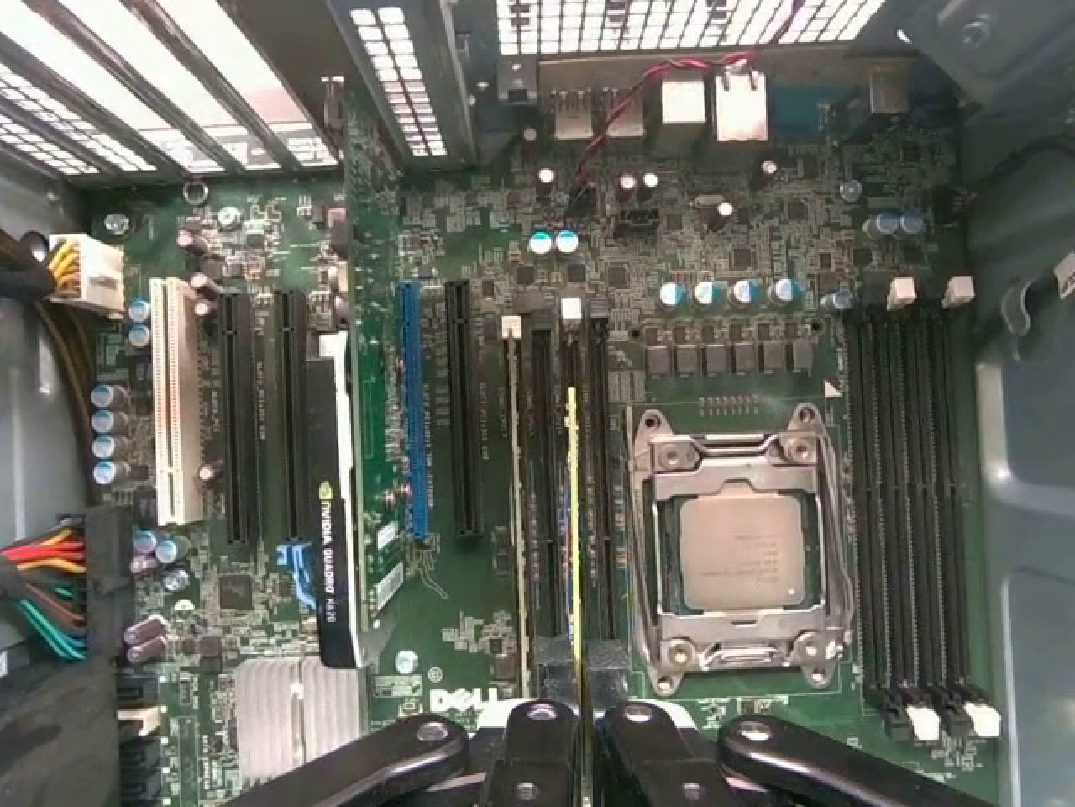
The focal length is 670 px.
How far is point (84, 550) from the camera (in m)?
0.220
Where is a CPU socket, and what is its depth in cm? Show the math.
Location: (741, 584)
Edge pixels: (734, 434), (744, 667)
Size in the image = sqrt((744 - 734)^2 + (667 - 434)^2) = 233 px
Real size: about 8.3 cm
Distance = focal length * real size / size in the image = 670 * 8.3 / 233 = 23.9 cm
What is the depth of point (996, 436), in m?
0.237
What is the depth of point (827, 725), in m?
0.240
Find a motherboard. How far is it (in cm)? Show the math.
Location: (531, 424)
Edge pixels: (100, 457), (976, 449)
Size in the image = sqrt((976 - 100)^2 + (457 - 449)^2) = 876 px
Real size: about 31.6 cm
Distance = focal length * real size / size in the image = 670 * 31.6 / 876 = 24.2 cm
